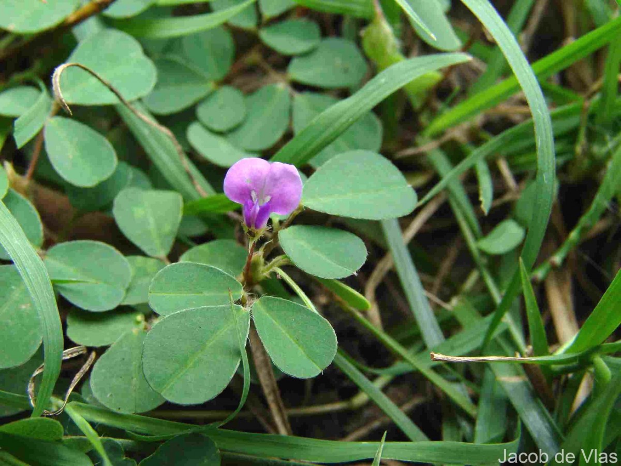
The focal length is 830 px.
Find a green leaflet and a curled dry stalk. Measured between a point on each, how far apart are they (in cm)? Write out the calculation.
Green leaflet: pixel (294, 336), depth ≈ 7.1 cm
Curled dry stalk: pixel (130, 107), depth ≈ 8.5 cm
Difference across the image ≈ 2.8 cm
Depth difference = 8.5 − 7.1 = 1.4 cm
Straight-line distance = √(difference across the image² + depth difference²) = √(2.8² + 1.4²) = 3.1 cm
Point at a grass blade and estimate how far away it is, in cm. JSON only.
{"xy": [359, 105], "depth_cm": 8.3}
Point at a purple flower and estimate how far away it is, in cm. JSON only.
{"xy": [263, 189], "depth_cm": 7.1}
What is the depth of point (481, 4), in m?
0.082
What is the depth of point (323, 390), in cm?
9.2
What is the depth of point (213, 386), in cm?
6.9
